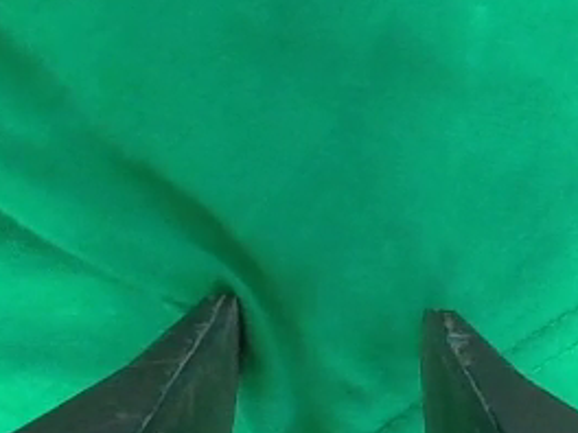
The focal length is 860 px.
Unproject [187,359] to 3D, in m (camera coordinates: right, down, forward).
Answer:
(-0.013, 0.019, 0.112)

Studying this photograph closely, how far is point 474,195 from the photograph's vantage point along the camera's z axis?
14.6cm

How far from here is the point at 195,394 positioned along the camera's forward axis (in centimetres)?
10.6

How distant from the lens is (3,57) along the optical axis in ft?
0.446

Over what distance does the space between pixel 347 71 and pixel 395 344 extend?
50 millimetres

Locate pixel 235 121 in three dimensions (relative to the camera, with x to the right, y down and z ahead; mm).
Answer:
(-9, -15, 141)

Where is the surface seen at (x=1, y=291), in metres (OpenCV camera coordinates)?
(-0.049, 0.013, 0.150)

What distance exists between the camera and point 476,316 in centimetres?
15.3

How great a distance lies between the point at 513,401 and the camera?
96 mm

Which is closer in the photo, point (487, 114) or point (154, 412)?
point (154, 412)

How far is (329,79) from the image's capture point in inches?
5.49

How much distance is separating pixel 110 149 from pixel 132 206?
0.010m

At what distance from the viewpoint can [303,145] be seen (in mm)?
143

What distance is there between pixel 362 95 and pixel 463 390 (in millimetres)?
57

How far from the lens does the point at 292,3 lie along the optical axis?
13.5 centimetres

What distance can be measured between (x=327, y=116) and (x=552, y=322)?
5.6 centimetres

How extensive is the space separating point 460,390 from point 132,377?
40 millimetres

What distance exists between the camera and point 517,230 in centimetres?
14.8

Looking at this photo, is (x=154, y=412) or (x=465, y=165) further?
(x=465, y=165)
